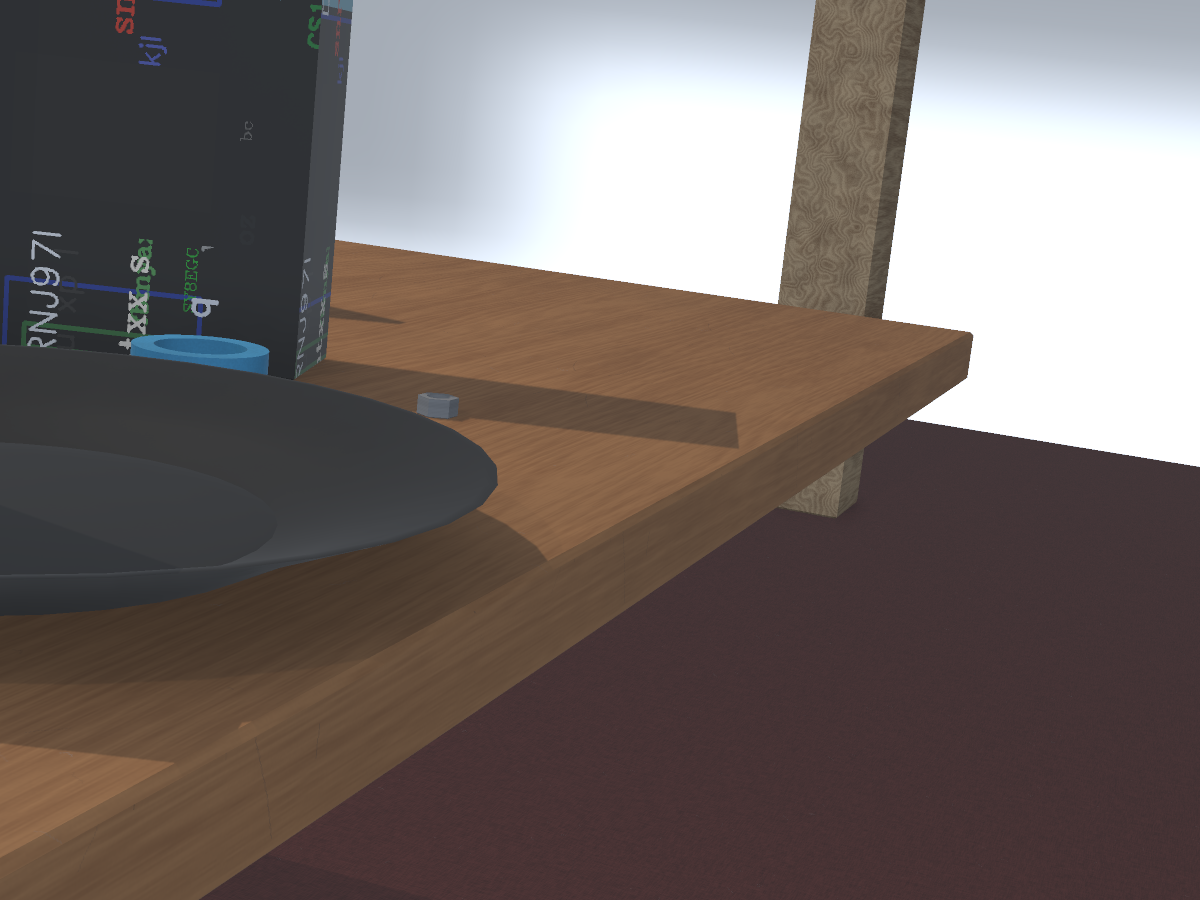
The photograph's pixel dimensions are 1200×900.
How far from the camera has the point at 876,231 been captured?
354.6cm

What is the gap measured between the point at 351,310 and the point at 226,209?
22.2cm

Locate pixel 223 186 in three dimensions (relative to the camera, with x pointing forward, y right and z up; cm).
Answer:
(67.6, -14.1, 9.8)

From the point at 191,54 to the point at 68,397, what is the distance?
0.584 feet

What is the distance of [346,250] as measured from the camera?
3.852 feet

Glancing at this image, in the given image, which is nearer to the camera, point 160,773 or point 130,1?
point 160,773

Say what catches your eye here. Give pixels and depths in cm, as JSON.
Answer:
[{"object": "nut", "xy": [437, 405], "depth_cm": 64.5}]

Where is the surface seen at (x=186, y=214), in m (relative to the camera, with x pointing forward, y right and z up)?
(0.679, -0.155, 0.088)

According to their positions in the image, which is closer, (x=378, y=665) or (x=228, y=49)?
(x=378, y=665)

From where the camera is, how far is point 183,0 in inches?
26.14

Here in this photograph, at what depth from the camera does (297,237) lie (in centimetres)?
67.8

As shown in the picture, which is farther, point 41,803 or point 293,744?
point 293,744

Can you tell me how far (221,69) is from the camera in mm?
668

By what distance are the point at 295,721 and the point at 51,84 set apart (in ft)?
1.317

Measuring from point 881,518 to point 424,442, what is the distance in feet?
10.710

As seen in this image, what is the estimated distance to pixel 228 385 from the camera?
0.556 meters

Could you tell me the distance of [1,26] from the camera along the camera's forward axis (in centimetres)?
67.0

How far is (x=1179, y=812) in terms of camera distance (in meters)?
2.246
